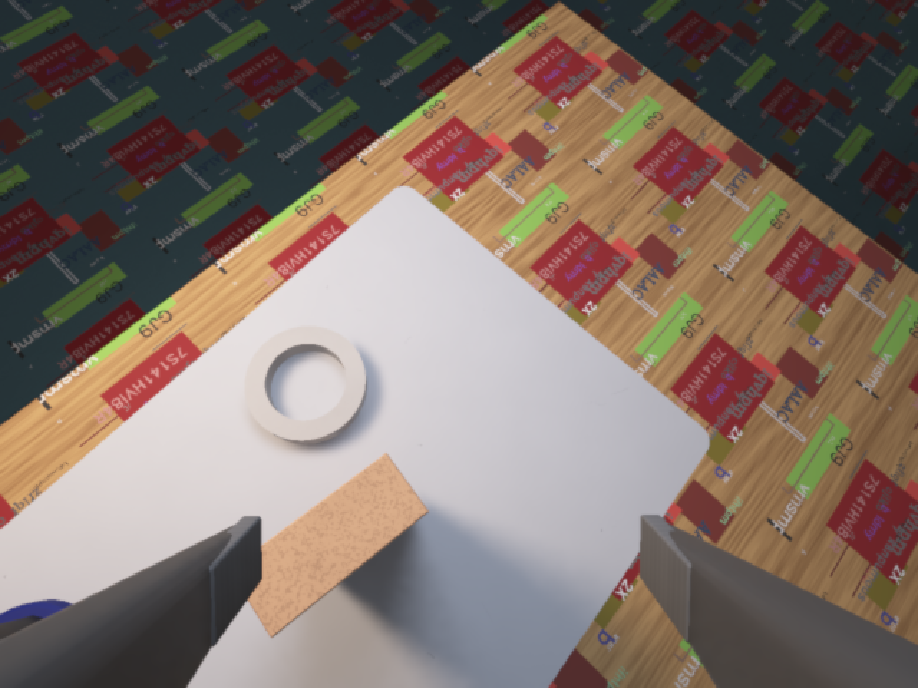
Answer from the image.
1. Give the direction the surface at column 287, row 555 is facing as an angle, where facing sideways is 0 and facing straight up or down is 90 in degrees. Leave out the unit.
90
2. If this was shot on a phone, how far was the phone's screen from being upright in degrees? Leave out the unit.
70
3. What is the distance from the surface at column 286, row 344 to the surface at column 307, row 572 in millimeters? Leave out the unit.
295
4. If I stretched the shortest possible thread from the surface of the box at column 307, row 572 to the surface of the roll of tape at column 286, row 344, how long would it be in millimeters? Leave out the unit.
69
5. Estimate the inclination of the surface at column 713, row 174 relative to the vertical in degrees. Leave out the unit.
90
